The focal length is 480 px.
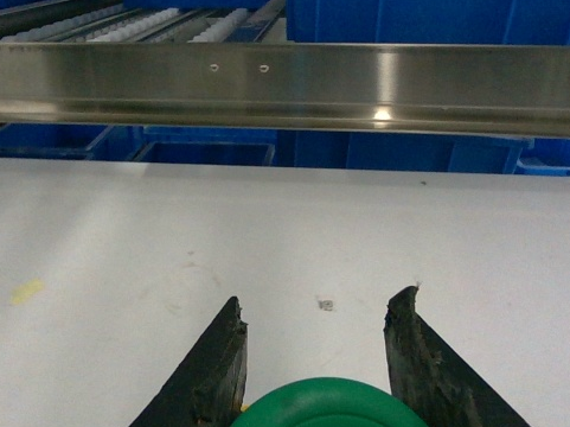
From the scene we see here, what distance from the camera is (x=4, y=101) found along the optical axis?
22.60 inches

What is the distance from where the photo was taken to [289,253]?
50.9 cm

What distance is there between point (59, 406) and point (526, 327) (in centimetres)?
40.3

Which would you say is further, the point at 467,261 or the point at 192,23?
the point at 192,23

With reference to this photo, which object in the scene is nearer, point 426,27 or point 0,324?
point 0,324

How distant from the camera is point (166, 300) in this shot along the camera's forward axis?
0.46m

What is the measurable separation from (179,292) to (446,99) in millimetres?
346

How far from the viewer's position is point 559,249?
1.672 feet

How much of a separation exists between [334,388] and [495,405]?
23 millimetres

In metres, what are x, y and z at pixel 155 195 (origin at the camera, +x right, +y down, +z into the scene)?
(-0.163, -0.024, 0.595)

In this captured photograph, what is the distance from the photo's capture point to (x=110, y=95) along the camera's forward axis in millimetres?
555

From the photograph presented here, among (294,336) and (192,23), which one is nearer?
(294,336)

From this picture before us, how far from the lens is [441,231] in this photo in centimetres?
53.3

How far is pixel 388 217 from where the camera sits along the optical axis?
1.810 feet

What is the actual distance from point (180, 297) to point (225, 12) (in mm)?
721

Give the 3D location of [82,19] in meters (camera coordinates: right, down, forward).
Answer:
(-0.390, -0.373, 0.893)

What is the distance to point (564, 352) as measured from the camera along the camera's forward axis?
41.1cm

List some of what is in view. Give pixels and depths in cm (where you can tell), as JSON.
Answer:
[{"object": "shiny metal rail", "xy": [267, 87]}, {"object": "yellowish scrap", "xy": [26, 292], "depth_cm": 47.0}]
